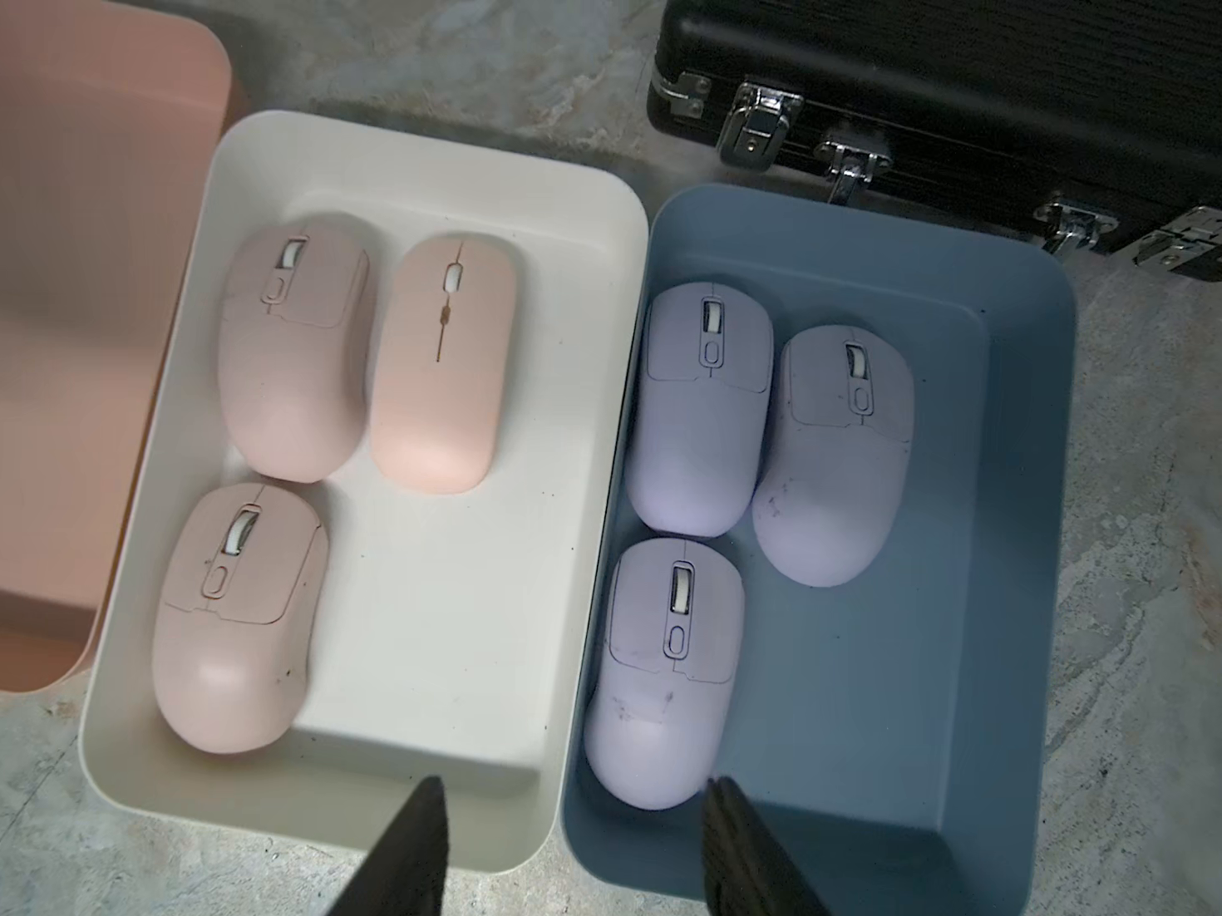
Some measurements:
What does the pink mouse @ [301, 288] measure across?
63mm.

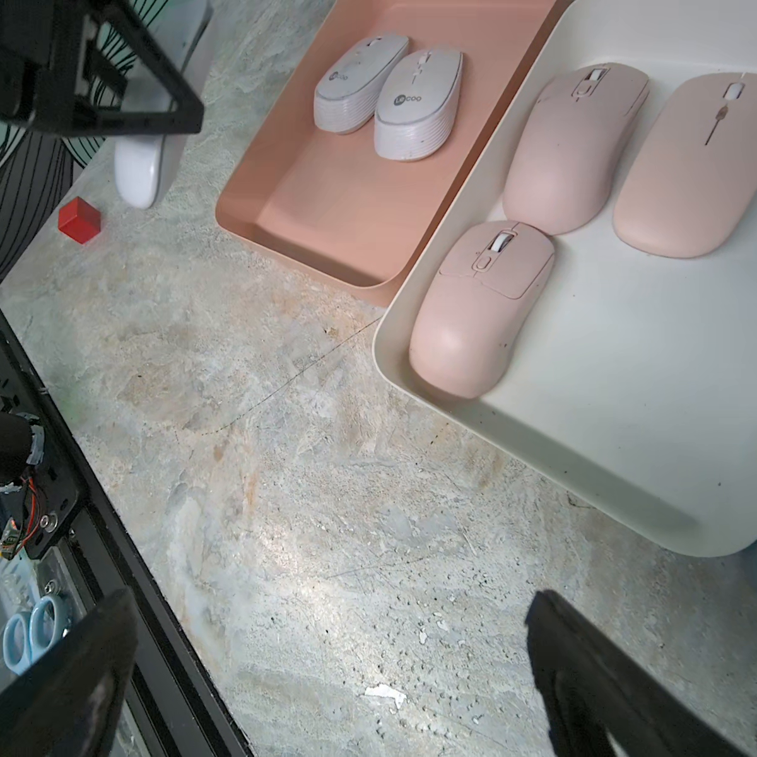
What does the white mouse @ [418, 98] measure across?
58mm.

